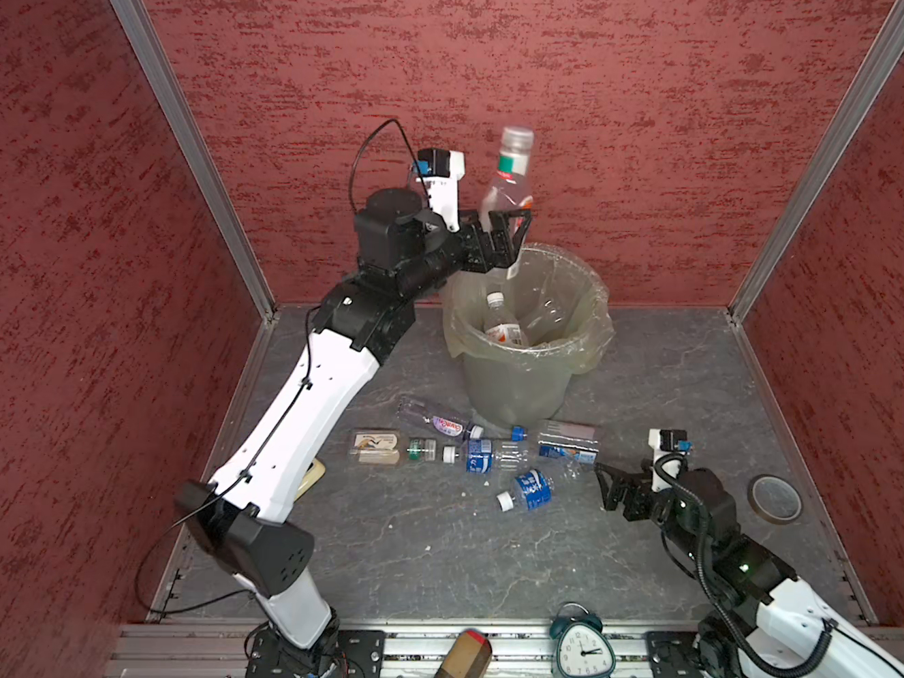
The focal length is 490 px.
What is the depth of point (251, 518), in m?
0.422
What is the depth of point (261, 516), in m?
0.429
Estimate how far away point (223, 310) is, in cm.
108.4
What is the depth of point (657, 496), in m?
0.719
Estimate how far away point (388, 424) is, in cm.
103.5
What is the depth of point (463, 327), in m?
0.820
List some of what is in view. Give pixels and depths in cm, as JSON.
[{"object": "red cap clear bottle", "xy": [545, 313], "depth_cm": 97.2}, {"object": "blue cap flat bottle", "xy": [578, 441], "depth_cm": 99.6}]
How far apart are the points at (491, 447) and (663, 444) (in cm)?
32.3
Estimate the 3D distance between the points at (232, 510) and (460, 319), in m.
0.451
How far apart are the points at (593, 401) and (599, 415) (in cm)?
3.8
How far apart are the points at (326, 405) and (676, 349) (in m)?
0.921
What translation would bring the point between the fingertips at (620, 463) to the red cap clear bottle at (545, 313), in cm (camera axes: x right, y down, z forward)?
-10.7, -26.3, 14.4
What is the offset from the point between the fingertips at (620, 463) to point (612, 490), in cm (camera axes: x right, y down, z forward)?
-3.7, 1.9, -9.3
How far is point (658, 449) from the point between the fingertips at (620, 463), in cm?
11.3
